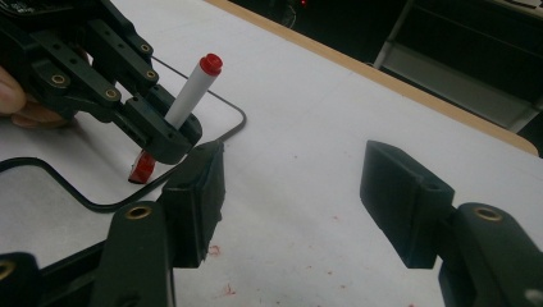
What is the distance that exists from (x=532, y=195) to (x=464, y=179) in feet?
0.263

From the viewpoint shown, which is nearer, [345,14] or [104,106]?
[104,106]

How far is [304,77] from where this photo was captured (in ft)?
1.230

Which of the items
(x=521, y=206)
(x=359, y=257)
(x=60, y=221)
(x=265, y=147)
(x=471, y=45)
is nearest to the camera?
(x=60, y=221)

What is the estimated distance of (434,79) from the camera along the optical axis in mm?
1529

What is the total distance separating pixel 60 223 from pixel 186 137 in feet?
0.315

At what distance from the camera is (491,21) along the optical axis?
1.277 metres

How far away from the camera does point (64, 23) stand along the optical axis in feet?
0.487

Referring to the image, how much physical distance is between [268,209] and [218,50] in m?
0.255

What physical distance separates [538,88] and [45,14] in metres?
1.834

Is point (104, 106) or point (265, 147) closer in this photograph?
point (104, 106)

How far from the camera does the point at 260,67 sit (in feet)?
1.213

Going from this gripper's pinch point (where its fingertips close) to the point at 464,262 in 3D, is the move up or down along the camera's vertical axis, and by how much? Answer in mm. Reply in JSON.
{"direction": "down", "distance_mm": 19}

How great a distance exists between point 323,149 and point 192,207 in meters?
0.220

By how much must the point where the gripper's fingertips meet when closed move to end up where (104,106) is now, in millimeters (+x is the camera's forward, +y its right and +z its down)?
(29, -94, -30)

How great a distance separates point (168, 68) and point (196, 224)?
0.939 feet

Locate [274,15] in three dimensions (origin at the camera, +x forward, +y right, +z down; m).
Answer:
(1.864, 0.025, -0.924)

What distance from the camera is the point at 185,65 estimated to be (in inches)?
13.10

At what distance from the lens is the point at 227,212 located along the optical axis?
0.202 metres

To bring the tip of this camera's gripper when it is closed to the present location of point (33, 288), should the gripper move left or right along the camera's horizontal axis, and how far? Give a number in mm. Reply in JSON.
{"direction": "left", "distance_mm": 54}

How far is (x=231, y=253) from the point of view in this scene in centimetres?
18.1

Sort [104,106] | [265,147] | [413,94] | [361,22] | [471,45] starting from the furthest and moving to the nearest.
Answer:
[361,22]
[471,45]
[413,94]
[265,147]
[104,106]

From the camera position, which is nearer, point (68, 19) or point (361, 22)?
point (68, 19)

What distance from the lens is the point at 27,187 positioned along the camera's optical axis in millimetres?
182

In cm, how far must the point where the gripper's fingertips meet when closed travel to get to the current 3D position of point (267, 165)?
13.2

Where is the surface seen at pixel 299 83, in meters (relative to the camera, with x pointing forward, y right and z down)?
(0.360, 0.036, -0.090)

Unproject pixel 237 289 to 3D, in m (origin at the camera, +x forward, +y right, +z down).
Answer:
(0.166, -0.020, 0.082)
